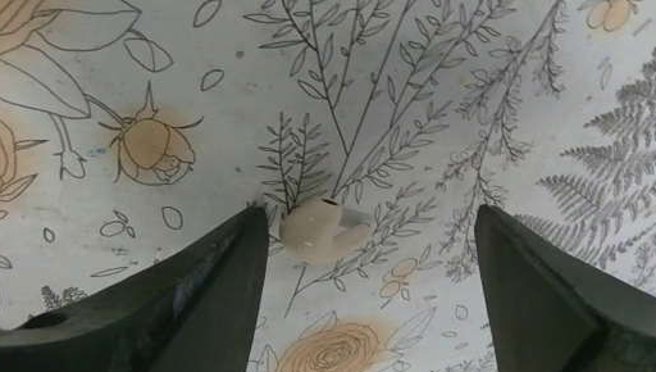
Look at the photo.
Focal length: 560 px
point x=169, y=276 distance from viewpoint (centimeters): 10
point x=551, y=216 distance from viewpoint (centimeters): 21
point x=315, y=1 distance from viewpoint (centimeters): 12
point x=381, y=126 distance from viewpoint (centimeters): 15
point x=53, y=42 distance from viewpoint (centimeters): 11
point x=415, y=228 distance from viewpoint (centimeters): 18
